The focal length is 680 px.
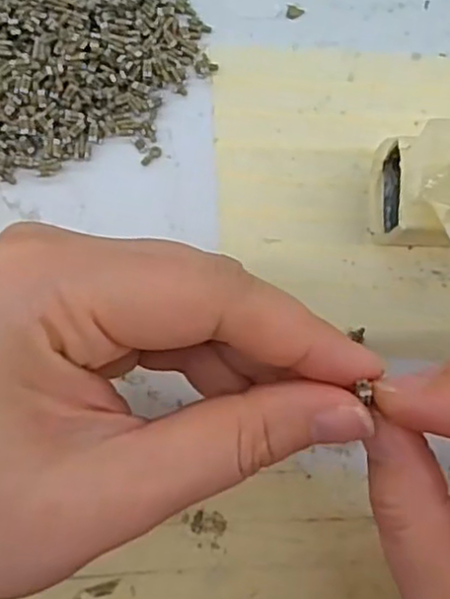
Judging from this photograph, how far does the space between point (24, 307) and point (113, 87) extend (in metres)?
0.118

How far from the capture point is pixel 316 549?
0.227 meters

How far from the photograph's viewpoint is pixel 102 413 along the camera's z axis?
0.496 ft

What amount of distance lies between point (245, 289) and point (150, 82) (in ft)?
0.380

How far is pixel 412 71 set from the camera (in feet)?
0.774

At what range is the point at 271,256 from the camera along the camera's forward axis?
23.2 centimetres

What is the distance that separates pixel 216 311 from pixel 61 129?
0.381 feet

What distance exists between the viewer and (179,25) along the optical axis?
0.232 m

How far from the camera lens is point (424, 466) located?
0.521 ft

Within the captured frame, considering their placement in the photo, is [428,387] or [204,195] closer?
[428,387]

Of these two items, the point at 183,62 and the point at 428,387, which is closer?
the point at 428,387

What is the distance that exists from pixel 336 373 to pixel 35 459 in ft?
0.212

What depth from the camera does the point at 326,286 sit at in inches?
9.12

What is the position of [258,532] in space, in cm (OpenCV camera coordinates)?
(1.1, 7.4, 22.7)

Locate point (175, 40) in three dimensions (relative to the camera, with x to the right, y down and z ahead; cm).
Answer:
(-1.7, -9.0, 23.2)

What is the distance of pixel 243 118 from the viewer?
0.769ft

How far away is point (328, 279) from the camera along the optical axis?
0.760 ft

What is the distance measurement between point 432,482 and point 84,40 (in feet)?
0.567

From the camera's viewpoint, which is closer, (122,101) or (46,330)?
(46,330)

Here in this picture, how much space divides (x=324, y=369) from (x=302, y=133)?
11.0 centimetres

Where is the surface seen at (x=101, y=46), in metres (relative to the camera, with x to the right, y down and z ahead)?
(-0.041, -0.085, 0.226)
